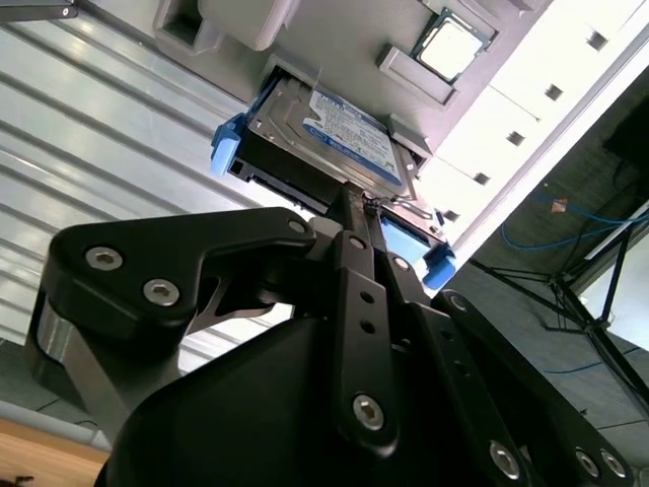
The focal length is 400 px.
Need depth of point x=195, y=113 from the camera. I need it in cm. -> 30.9 cm
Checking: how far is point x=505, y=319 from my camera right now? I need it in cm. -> 145.3 cm
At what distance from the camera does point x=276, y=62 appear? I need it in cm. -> 24.6 cm
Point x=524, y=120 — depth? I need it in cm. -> 30.3 cm
